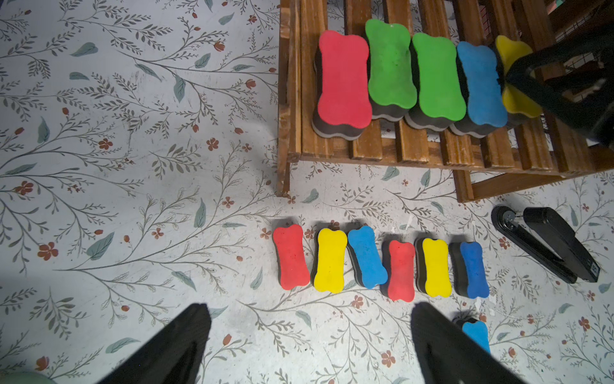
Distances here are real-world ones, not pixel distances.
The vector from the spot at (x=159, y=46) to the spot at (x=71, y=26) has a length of 11.2 centimeters.
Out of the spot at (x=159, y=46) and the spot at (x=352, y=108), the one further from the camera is the spot at (x=159, y=46).
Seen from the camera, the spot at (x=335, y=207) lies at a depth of 30.4 centimeters.
